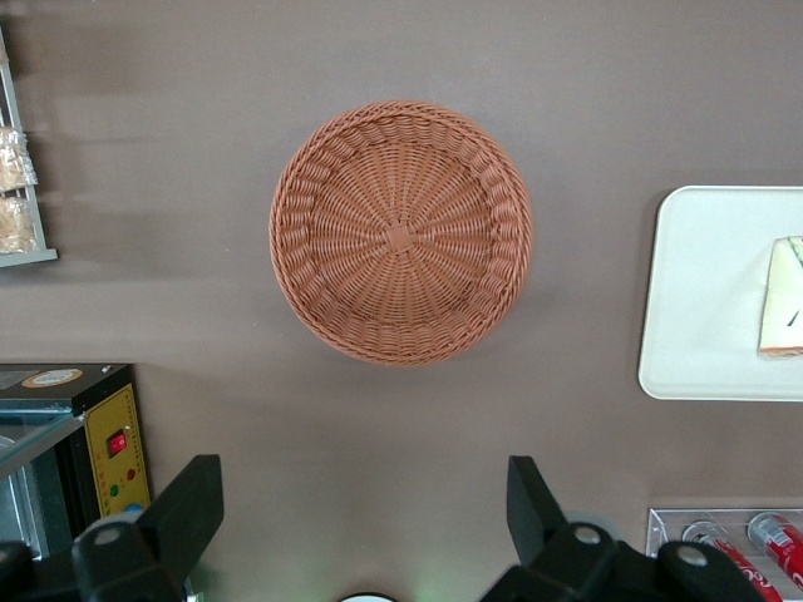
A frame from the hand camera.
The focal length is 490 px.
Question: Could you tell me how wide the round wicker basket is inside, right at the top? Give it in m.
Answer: 0.275 metres

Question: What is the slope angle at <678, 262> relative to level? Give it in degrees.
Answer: 0 deg

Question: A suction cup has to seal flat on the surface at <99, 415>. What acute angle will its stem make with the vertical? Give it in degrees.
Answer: 89 deg

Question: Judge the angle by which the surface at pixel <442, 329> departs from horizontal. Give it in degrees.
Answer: 52 deg

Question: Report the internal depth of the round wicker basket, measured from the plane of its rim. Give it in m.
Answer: 0.052 metres

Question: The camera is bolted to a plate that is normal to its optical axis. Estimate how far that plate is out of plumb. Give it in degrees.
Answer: 77 deg

